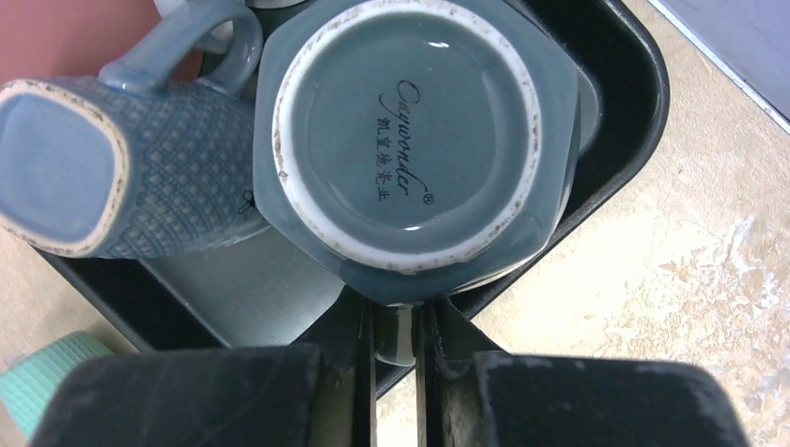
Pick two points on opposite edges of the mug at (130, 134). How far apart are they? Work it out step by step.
Actual span ≈ 6.0 cm
Opposite edges: (129, 51), (133, 257)
Apparent span = √((133 − 129)² + (257 − 51)²) = 206 px
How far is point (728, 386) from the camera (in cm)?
18.6
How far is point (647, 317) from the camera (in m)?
0.184
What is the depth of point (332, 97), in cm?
8.3
